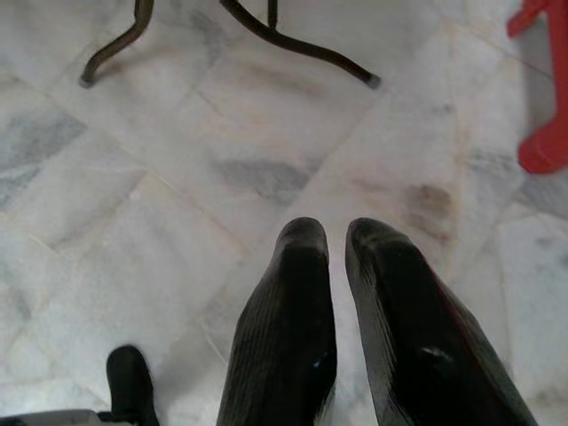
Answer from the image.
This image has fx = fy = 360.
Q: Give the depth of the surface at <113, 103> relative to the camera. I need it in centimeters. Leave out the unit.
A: 79.5
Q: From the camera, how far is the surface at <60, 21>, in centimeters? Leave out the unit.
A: 86.7
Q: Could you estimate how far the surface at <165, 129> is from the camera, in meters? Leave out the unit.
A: 0.761
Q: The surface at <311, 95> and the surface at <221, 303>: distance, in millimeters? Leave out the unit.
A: 463
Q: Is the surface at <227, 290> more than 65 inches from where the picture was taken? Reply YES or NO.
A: NO
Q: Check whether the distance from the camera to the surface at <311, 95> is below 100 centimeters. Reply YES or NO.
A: YES
